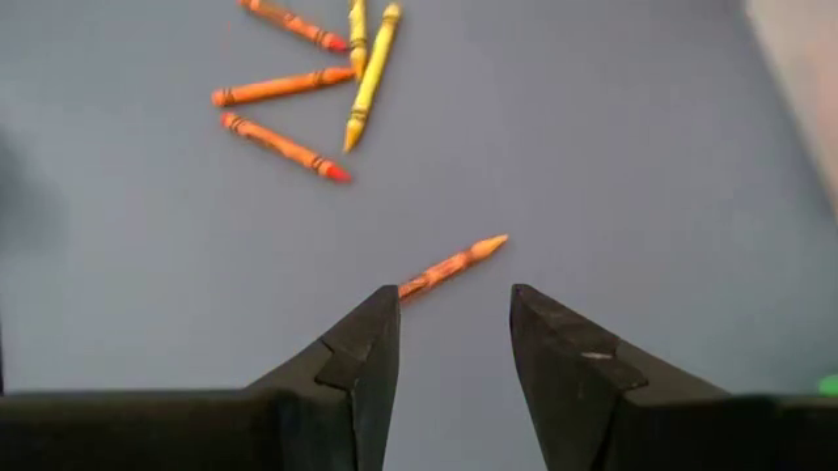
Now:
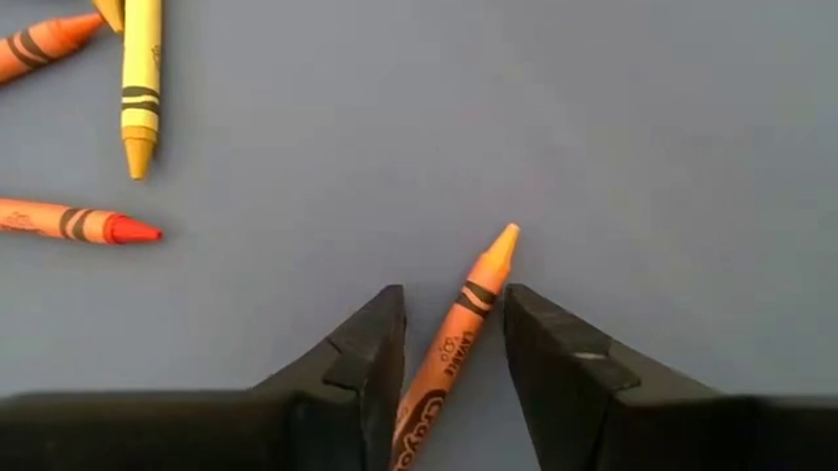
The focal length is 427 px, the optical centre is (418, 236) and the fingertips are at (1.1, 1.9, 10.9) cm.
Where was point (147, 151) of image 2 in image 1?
[355, 139]
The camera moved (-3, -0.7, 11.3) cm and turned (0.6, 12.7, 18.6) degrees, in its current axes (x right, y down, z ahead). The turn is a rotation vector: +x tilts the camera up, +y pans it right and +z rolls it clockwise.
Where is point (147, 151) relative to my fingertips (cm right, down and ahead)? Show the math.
In image 1: (355, 139)
Lens distortion: small
With the camera's turn undone = (355, 139) rotated by (-0.6, -12.7, -18.6) degrees = (226, 180)
Disparity in x = 226 − 147 = 79 px
Pixels from centre = 226 − 418 = -192 px
Depth = (focal length × move right − pixels from centre × move ahead) / disparity = (427 × (-3) − (-192) × 11.3) / 79 = (-1281 − (-2169.6)) / 79 = 888.6 / 79 = 11.2 cm
Right of the camera = (x − centre x) × depth / focal length = (147 − 418) × 11.2 / 427 = -7.1 cm
Down from the camera = (y − centre y) × depth / focal length = (151 − 236) × 11.2 / 427 = -2.2 cm
Offset = (right, down, depth) − fingertips = (-7.1, -2.2, 11.2) − (1.1, 1.9, 10.9) = (-8.2, -4.1, 0.3) cm
Between the fingers? no
